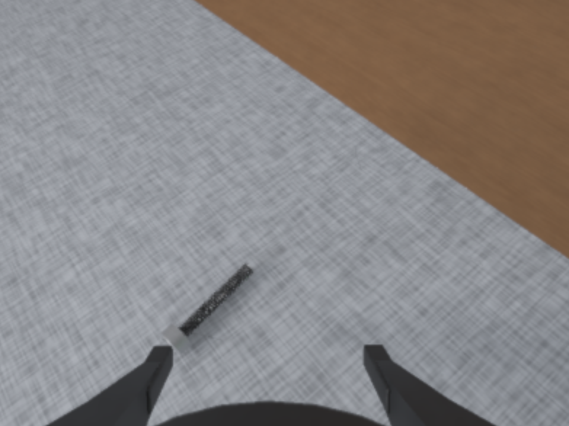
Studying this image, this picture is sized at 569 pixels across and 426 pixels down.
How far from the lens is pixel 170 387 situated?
21.3cm

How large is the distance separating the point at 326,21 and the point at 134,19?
160.9 centimetres

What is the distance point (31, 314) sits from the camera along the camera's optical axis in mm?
241

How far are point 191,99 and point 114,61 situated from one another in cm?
9.0

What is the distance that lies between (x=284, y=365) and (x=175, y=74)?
24.6cm

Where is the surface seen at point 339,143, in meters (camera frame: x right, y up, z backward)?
(0.036, 0.046, -0.298)

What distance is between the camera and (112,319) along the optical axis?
0.773 ft

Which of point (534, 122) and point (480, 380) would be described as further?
point (534, 122)

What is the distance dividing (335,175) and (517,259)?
0.366ft

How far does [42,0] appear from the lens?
44.0 cm

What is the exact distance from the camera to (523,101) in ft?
4.95

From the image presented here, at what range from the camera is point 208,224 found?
26.7 centimetres

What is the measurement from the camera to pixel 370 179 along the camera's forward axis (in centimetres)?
27.8

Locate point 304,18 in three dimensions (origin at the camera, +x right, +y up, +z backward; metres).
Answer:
(0.083, 0.810, -1.887)

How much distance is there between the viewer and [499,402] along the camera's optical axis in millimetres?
200

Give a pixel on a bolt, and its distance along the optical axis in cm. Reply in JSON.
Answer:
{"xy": [205, 310], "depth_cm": 22.4}
